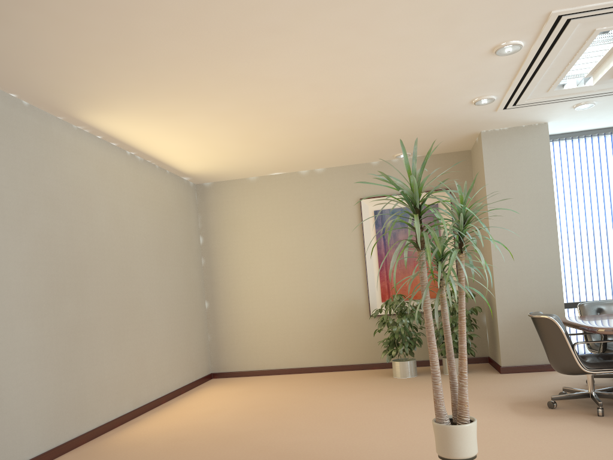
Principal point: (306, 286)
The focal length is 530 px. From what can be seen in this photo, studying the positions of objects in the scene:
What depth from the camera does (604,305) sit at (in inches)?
224

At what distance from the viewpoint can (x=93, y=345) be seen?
17.0 feet

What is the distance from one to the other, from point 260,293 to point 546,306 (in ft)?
13.1

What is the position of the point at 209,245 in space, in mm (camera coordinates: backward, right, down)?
(-8214, -1504, -636)

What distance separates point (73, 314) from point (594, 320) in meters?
4.74

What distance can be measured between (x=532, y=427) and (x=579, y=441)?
0.46 meters

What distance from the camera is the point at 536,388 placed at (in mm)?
5590

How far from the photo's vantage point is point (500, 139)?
21.5 feet

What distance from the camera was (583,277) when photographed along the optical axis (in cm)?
716

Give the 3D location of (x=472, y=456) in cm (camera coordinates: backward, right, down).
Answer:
(-300, 94, 97)

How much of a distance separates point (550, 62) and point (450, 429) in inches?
135

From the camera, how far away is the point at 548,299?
255 inches

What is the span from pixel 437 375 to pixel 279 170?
5.36m

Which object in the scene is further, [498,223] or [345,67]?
[498,223]

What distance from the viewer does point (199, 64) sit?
408cm

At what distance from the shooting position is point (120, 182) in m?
5.97

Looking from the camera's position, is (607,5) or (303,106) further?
(303,106)

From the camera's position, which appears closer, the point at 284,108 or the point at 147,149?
the point at 284,108

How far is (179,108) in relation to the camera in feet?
16.2

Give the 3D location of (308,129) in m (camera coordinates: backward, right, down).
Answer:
(-5.92, 0.02, -1.76)

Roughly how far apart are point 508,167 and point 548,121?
27.6 inches

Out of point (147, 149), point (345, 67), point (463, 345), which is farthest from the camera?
point (147, 149)

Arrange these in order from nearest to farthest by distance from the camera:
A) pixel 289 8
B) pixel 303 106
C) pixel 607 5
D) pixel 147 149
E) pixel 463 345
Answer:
pixel 463 345 < pixel 289 8 < pixel 607 5 < pixel 303 106 < pixel 147 149
